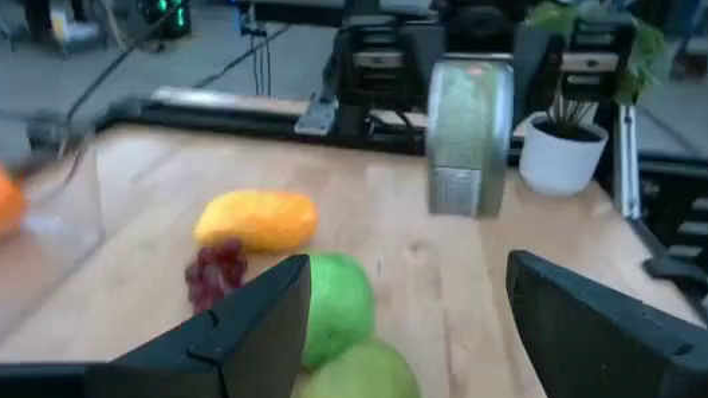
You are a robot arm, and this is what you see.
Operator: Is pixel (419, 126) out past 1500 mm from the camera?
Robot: nope
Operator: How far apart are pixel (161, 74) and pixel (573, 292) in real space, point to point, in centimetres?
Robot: Approximately 391.6 cm.
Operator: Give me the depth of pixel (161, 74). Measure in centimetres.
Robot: The depth is 350.8 cm.
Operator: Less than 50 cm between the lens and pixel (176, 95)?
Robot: nope
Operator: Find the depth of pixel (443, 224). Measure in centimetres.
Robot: Somewhere near 49.0 cm.
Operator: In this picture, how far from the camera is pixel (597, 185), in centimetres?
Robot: About 59.1 cm from the camera.
